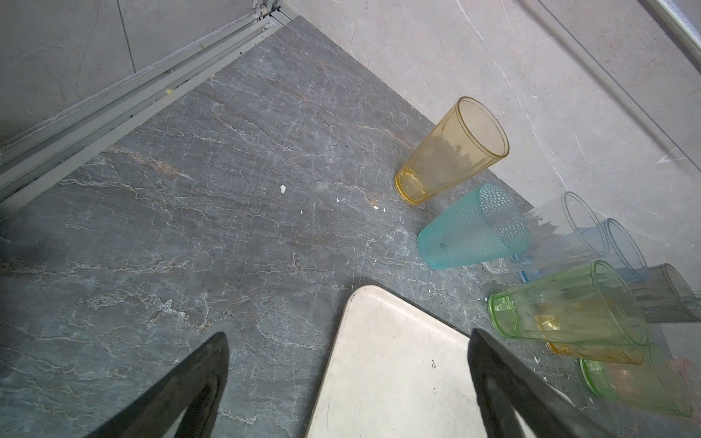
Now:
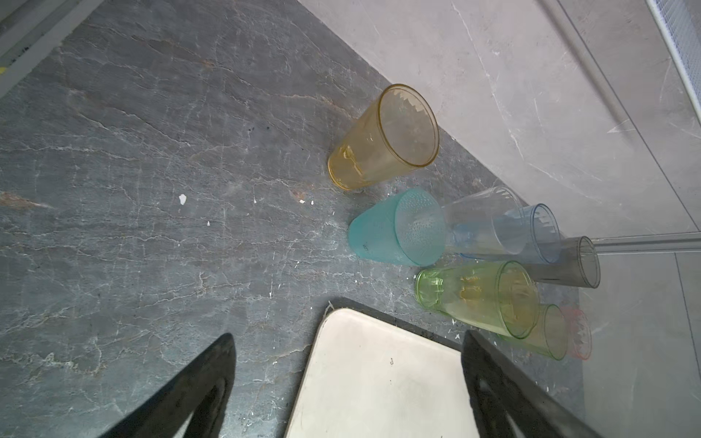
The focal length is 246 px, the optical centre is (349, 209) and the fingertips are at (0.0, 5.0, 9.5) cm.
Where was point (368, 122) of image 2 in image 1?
[447, 123]
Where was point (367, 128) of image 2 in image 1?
[444, 130]
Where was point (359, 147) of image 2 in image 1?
[437, 148]
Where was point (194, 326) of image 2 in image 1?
[286, 302]
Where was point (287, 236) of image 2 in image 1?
[365, 235]
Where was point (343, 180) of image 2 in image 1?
[410, 194]
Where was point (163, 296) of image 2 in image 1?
[263, 268]
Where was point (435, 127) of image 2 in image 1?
[501, 134]
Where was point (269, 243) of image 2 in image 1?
[350, 238]
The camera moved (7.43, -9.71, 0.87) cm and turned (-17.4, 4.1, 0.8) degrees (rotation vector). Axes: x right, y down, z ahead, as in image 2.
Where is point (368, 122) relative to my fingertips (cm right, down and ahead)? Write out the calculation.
In image 1: (447, 123)
Lens distortion: small
Without the rotation = (447, 123) rotated by (17.4, -4.1, -0.8) degrees = (440, 28)
Disparity in y = 28 − 122 = -94 px
Pixels from centre = 28 − 209 = -181 px
Depth = (focal length × move down − pixels from centre × move ahead) / disparity = (246 × (-9.71) − (-181) × 0.87) / (-94) = (-2388.66 − (-157.47)) / (-94) = -2231.19 / (-94) = 23.7 cm
Right of the camera ≈ 1.8 cm
Down from the camera ≈ -7.9 cm
From the fingertips = (right, down, depth) − fingertips = (1.8, -7.9, 23.7) − (0.0, 5.0, 9.5) = (1.8, -12.9, 14.2) cm
Between the fingers? no
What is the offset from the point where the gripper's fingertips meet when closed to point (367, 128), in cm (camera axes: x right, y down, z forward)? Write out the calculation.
In image 1: (444, 130)
Lens distortion: small
Without the rotation = (444, 130) rotated by (17.4, -4.1, -0.8) degrees = (436, 38)
Disparity in y = 38 − 128 = -90 px
Pixels from centre = 38 − 209 = -171 px
Depth = (focal length × move down − pixels from centre × move ahead) / disparity = (246 × (-9.71) − (-171) × 0.87) / (-90) = (-2388.66 − (-148.77)) / (-90) = -2239.89 / (-90) = 24.9 cm
Right of the camera ≈ 1.8 cm
Down from the camera ≈ -7.7 cm
From the fingertips = (right, down, depth) − fingertips = (1.8, -7.7, 24.9) − (0.0, 5.0, 9.5) = (1.8, -12.7, 15.4) cm
Between the fingers? no
